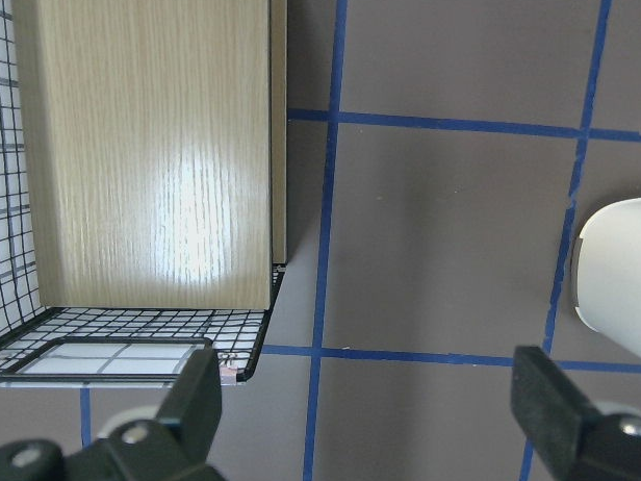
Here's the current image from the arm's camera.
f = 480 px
Question: Camera-wise, the point at (155, 261) or the point at (415, 321), which is closer?
Answer: The point at (155, 261).

Question: What's the camera depth reading for the point at (501, 129)?
Answer: 469 mm.

Question: How far back from the lens is the point at (338, 103)?
Answer: 464 mm.

